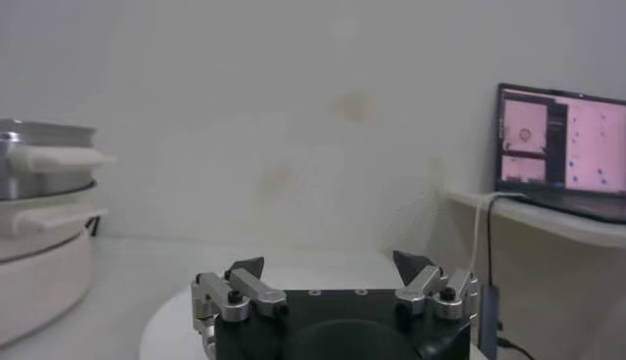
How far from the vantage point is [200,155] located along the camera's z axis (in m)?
0.664

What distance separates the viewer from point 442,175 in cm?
73.3

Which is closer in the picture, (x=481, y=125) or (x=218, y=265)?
(x=218, y=265)

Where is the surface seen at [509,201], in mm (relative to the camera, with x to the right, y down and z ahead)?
(363, 28, 599)

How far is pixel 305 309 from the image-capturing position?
0.151 meters

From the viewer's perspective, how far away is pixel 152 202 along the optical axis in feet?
2.169

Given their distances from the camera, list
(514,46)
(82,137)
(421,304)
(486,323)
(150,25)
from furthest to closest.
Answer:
(514,46), (150,25), (486,323), (82,137), (421,304)

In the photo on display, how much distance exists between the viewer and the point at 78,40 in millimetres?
635

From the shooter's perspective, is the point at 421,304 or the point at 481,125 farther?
the point at 481,125

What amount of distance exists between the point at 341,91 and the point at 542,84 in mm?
476

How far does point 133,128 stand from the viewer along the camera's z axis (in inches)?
25.88

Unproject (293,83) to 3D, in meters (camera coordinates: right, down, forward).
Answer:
(-0.045, -0.213, 0.671)

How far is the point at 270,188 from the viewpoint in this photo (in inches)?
27.10

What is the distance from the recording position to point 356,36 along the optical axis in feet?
2.224

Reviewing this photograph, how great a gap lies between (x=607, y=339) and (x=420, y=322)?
1.003m

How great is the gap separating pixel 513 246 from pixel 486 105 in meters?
0.331

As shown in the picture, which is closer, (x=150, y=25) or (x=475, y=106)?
(x=150, y=25)

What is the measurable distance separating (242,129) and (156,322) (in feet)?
1.394

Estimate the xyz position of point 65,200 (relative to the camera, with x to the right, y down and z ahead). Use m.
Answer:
(-0.270, 0.015, 0.343)

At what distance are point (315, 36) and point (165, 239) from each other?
0.524 meters

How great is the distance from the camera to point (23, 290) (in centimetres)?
31.9

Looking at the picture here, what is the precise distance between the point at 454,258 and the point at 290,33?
62.3cm

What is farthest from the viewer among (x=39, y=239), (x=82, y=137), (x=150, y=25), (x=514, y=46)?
(x=514, y=46)
